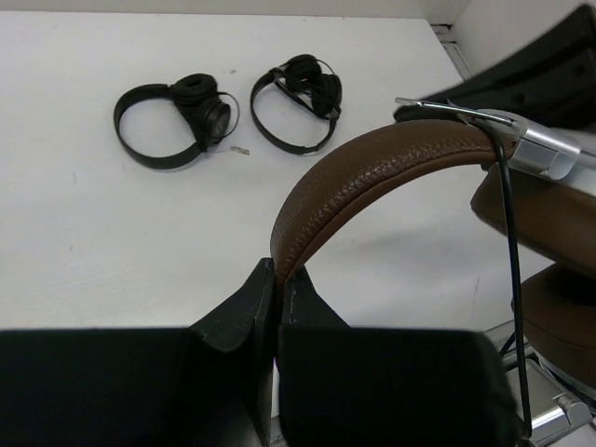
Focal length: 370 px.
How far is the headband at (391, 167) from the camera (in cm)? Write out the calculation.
Actual size ≈ 6.7 cm
Edges: (271, 238), (465, 125)
Apparent size = √((465 - 271)² + (238 - 125)²) = 225 px
Depth = focal length × actual size / apparent size = 370 × 6.7 / 225 = 11.0 cm
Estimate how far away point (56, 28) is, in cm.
58.3
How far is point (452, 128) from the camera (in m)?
0.101
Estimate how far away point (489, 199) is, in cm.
14.8
